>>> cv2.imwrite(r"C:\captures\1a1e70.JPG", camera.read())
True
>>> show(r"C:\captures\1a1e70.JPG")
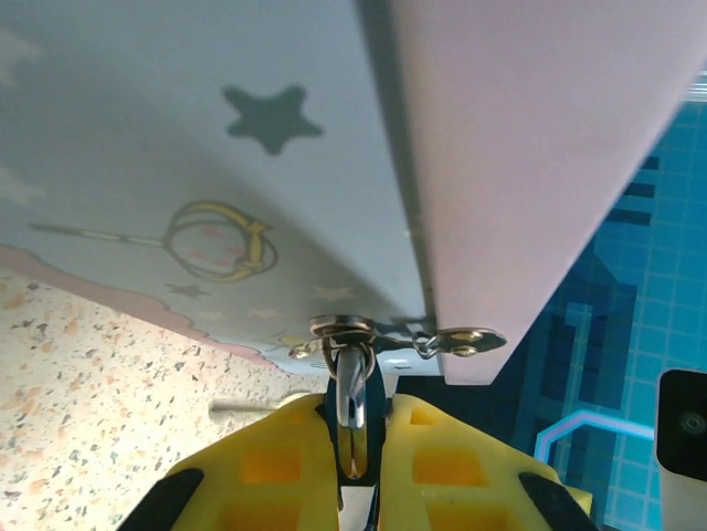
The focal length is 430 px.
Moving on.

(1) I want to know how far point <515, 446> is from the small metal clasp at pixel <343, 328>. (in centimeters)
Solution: 61.9
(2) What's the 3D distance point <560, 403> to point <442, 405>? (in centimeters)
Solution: 16.4
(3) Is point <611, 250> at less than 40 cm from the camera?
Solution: No
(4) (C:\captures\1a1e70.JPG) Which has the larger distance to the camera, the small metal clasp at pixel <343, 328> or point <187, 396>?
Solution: point <187, 396>
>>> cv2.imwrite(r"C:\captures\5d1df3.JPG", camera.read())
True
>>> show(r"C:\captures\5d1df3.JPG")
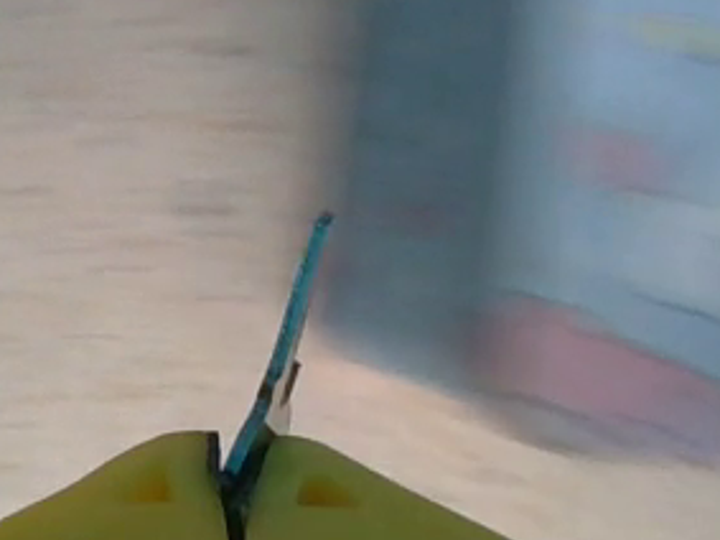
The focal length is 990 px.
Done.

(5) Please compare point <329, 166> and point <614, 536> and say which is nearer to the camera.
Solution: point <329, 166>
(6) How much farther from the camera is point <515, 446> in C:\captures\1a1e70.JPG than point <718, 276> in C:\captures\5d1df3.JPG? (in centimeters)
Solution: 41.3
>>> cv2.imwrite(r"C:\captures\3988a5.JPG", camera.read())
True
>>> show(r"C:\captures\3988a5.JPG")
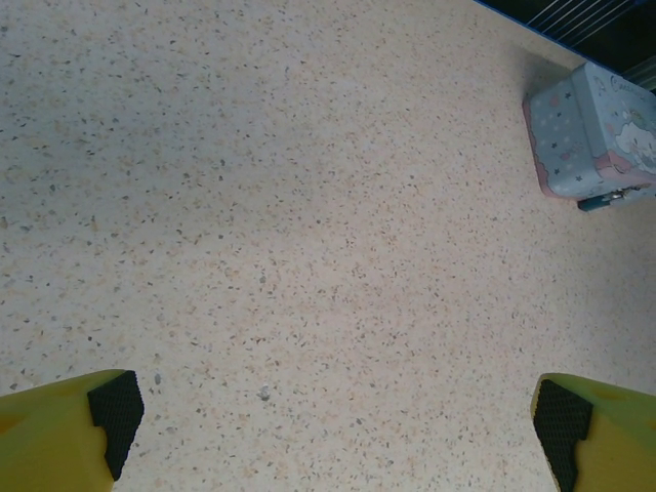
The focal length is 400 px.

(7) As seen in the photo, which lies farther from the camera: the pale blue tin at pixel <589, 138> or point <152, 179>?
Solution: pale blue tin at pixel <589, 138>
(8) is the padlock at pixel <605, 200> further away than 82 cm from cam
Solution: No
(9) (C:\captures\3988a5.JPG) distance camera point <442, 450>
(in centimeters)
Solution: 30.2
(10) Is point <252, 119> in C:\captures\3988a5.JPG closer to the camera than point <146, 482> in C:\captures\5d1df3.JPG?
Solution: No
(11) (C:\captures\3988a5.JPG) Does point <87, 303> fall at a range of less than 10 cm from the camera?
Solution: No
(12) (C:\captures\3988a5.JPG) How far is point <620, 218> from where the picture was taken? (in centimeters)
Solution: 53.7
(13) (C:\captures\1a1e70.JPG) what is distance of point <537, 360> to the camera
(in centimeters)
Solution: 61.8
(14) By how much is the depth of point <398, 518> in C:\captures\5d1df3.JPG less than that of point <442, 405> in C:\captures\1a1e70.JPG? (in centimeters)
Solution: 56.0
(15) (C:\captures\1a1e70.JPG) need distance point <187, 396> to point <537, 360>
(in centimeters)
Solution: 57.3
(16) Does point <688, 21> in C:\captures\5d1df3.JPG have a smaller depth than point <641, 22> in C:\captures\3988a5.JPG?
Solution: Yes
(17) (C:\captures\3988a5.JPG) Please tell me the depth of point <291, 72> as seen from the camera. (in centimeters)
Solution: 31.9
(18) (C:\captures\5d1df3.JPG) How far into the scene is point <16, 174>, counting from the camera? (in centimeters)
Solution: 19.2
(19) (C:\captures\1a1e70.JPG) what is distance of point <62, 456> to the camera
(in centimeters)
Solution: 11.0
